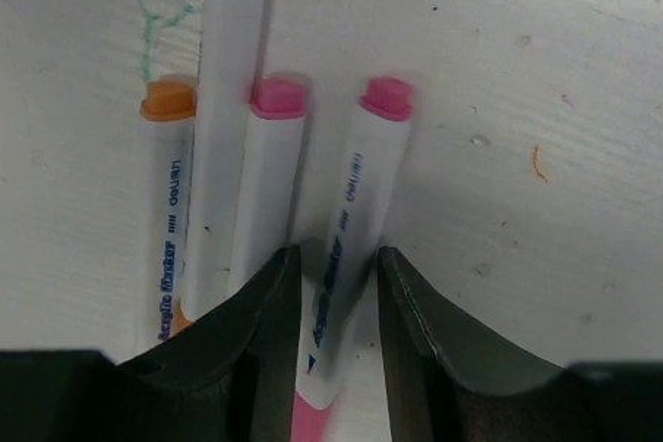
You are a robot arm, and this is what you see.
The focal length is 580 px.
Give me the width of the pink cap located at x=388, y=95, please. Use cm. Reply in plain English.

The true width of the pink cap located at x=388, y=95 is 1.1 centimeters.

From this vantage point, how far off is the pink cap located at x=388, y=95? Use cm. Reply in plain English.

The z-distance from the camera to the pink cap located at x=388, y=95 is 13.3 centimeters.

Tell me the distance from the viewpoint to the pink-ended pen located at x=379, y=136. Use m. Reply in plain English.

The pink-ended pen located at x=379, y=136 has a depth from the camera of 0.136 meters.

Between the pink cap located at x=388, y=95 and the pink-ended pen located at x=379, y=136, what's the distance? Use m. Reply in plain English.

Taking depth into account, the pink cap located at x=388, y=95 and the pink-ended pen located at x=379, y=136 are 0.010 meters apart.

